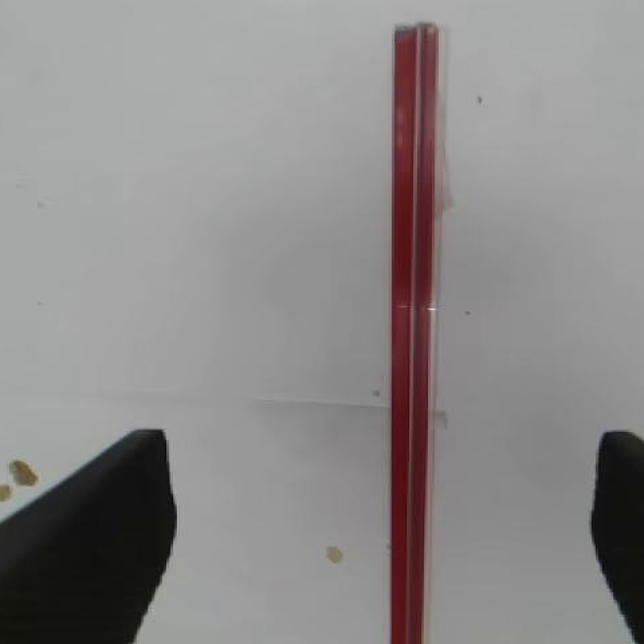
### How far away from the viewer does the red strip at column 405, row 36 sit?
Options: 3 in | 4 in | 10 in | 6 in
6 in

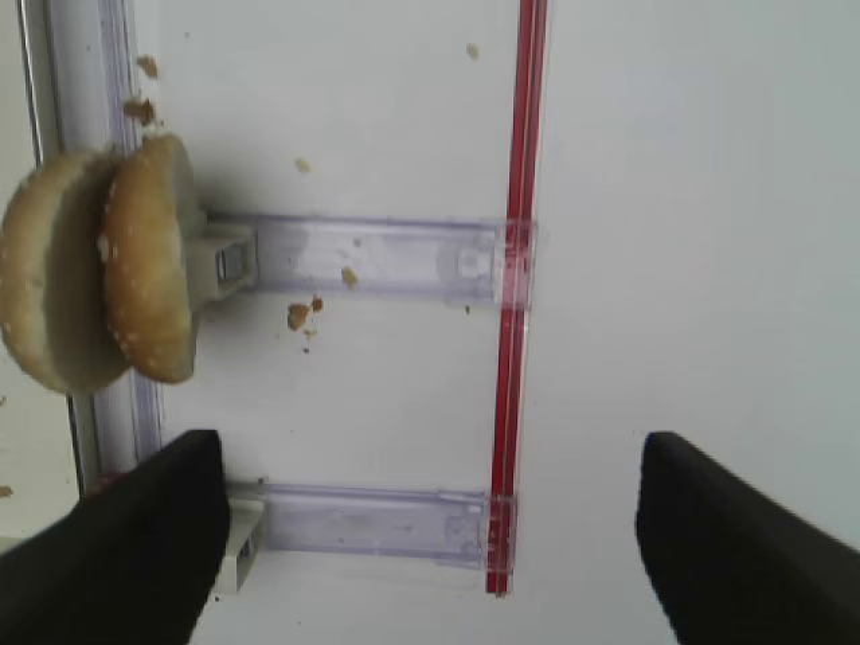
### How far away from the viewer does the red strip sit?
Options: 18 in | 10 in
10 in

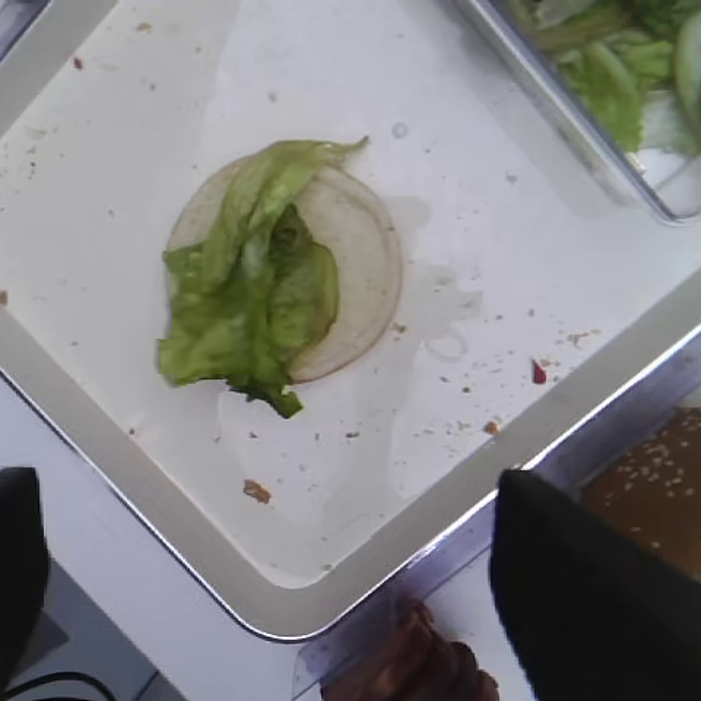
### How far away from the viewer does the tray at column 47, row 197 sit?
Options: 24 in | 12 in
12 in

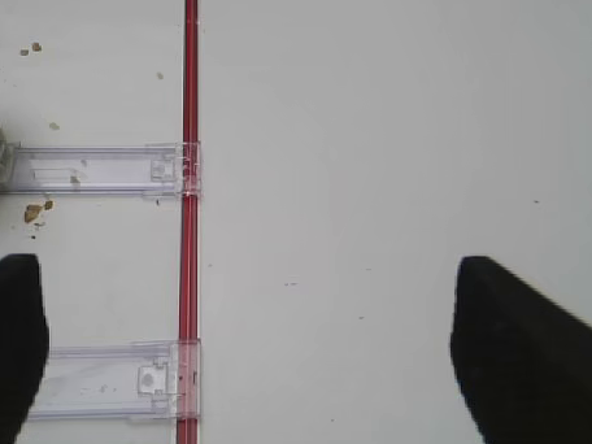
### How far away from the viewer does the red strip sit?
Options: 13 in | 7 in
13 in

